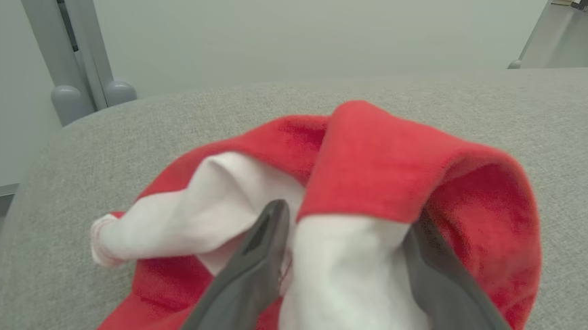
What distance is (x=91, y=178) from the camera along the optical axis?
0.720 feet

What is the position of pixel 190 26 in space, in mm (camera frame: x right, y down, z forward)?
(-153, -207, 527)

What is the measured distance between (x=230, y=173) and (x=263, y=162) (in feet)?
0.033

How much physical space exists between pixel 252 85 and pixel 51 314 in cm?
22.9

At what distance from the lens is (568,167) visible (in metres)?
0.240

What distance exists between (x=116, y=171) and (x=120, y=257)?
107 millimetres

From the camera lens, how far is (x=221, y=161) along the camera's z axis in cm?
10.3

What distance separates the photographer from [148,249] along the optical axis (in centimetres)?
11.9

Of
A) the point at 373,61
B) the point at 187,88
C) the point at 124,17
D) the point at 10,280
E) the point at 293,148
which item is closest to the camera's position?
the point at 293,148

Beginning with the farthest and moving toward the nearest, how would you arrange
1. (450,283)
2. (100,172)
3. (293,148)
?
(100,172) → (293,148) → (450,283)

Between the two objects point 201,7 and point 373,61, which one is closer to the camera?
point 201,7

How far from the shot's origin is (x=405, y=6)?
2.080ft

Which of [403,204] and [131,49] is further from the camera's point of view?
[131,49]

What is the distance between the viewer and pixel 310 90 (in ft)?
1.030

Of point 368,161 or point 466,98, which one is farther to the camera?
point 466,98

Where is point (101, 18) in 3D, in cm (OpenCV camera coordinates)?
(-25.7, -19.7, 48.1)

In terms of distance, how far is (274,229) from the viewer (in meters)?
0.094

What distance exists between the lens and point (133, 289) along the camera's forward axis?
0.464 feet

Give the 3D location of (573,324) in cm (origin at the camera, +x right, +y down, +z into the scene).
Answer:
(13.6, 7.8, 14.2)

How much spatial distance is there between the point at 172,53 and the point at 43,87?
0.184m

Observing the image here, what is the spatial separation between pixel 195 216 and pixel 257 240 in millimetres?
26

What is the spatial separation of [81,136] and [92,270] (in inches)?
5.26

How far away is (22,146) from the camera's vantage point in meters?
0.548
